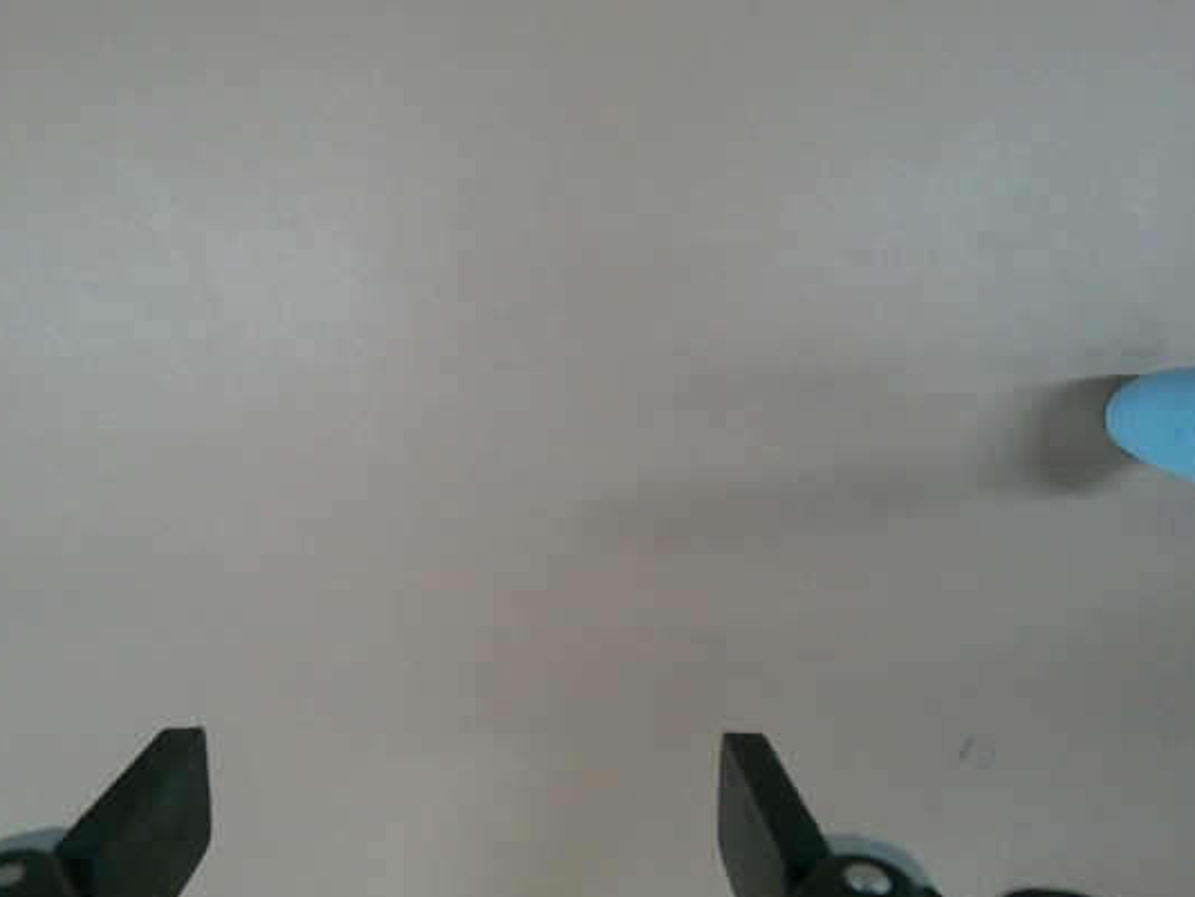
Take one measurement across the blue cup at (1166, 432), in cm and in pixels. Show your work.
Real size ≈ 6.5 cm
Endpoints: (1166, 373), (1166, 472)
Size in pixels = 472 - 373 = 99 px
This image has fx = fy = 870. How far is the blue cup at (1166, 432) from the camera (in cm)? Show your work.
Depth = focal length × real size / size in pixels = 870 × 6.5 / 99 = 57.1 cm
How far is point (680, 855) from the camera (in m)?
0.641
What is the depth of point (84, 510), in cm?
60.1
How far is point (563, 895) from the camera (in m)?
0.646
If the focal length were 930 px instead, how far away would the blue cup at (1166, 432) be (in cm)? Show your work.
Depth = focal length × real size / size in pixels = 930 × 6.5 / 99 = 61.1 cm
